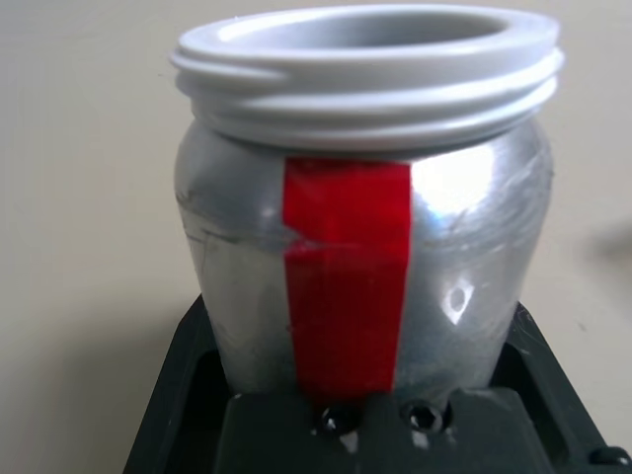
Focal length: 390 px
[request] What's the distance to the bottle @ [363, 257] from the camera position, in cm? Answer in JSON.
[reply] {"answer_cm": 5.4}
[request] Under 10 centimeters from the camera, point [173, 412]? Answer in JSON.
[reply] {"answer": true}
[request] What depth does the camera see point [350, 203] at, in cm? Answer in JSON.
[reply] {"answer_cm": 5.3}
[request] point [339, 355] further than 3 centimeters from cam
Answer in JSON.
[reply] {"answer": true}
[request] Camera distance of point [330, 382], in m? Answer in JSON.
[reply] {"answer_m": 0.067}
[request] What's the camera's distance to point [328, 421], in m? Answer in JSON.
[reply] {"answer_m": 0.062}
